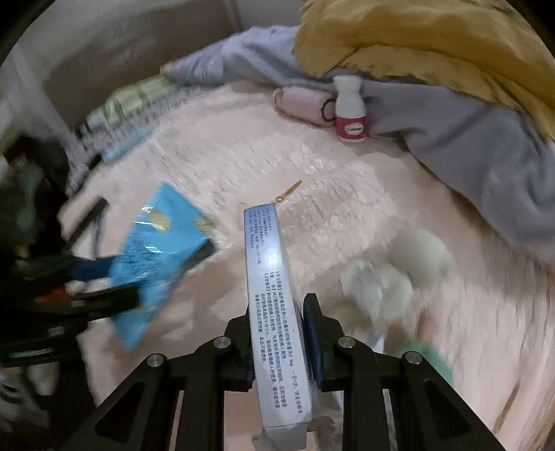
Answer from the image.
**How much distance lies between the spot at <198, 372> and the spot at <419, 189>, point to point? In millimeters, please. Return JSON.**
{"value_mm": 277}

**For this image, determine the depth of the spot at <104, 360>. In millimeters, please. Return JSON.**
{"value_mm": 158}

**Distance of the spot at <165, 249> from the lens? In millimeters, please. Return JSON.**
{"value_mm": 136}

**Depth difference? the spot at <184, 203> vs. the spot at <350, 353>. In millimeters, please. Return JSON.**
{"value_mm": 88}

**Depth estimate for the spot at <198, 372>, please. In millimeters, please. Return JSON.**
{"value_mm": 57}

**Estimate the camera's range to the spot at <106, 179>. In millimeters, please. Return JSON.**
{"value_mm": 426}

